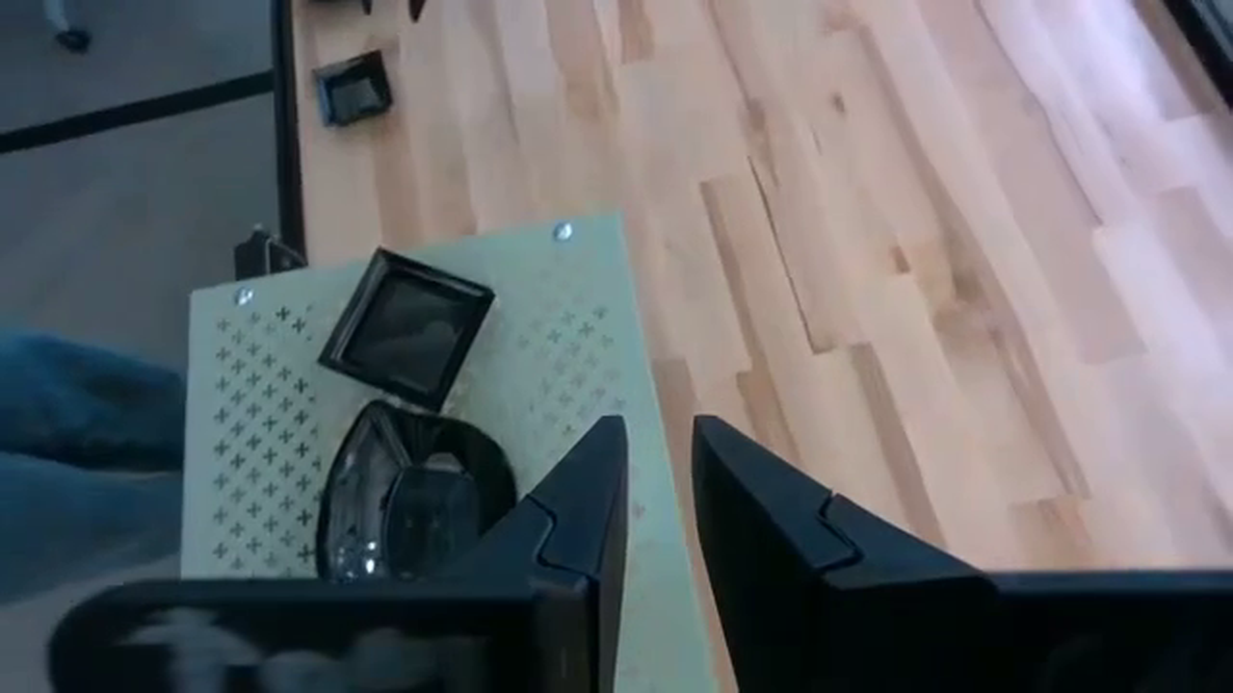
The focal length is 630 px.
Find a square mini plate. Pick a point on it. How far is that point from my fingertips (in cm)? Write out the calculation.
Where the fingertips would meet: at (676, 449), depth ≈ 10.9 cm
Square mini plate: at (417, 308), depth ≈ 30.1 cm
Forward = object depth - fingertip depth = 30.1 - 10.9 = 19.2 cm
Right of the fingertips ≈ -10.5 cm
Down from the fingertips ≈ -3.5 cm
Distance = √(forward² + right² + down²) = √(19.2² + (-10.5)² + (-3.5)²) = 22.2 cm
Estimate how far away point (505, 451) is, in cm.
29.2
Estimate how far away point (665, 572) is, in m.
0.27
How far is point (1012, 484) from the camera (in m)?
0.41
